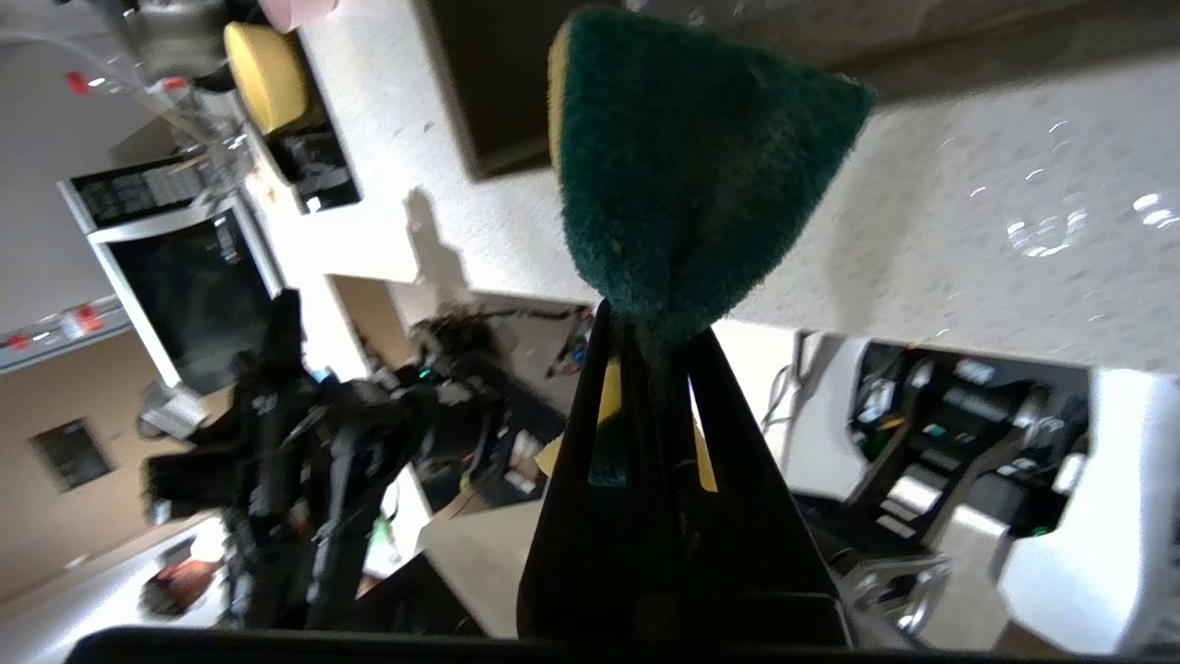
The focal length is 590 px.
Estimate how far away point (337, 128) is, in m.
0.686
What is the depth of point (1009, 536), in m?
0.927
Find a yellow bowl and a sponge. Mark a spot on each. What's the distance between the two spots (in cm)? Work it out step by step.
Yellow bowl: at (272, 81), depth ~ 67.7 cm
Sponge: at (702, 130), depth ~ 9.4 cm
Difference in the image plane ~ 45.9 cm
Depth difference = 67.7 - 9.4 = 58.3 cm
Straight-line distance = sqrt(difference in the image plane**2 + depth difference**2) = sqrt(45.9**2 + 58.3**2) = 74.2 cm
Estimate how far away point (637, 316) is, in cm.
10.0
